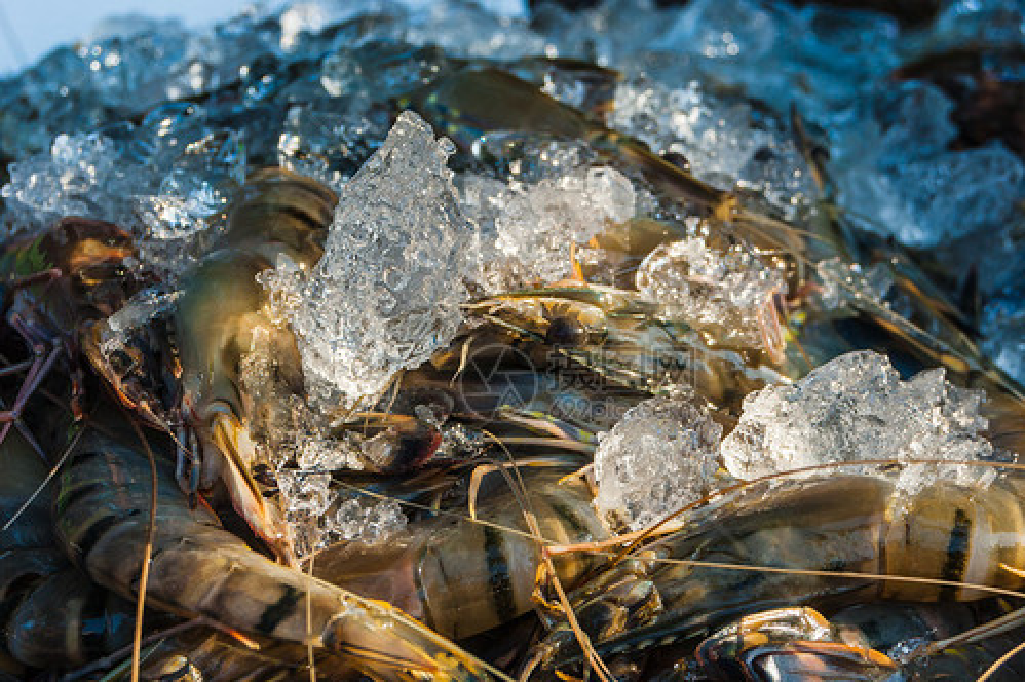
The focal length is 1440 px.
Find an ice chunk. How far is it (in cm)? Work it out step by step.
Pixel: (385, 272)
Edges: (339, 407), (432, 130)
Size in the image = √((432 - 339)² + (407 - 130)²) = 292 px
Actual size ≈ 6.2 cm
Depth = focal length × actual size / size in the image = 1440 × 6.2 / 292 = 30.6 cm
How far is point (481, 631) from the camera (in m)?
0.293
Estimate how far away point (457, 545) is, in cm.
29.1
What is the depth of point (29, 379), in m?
0.327
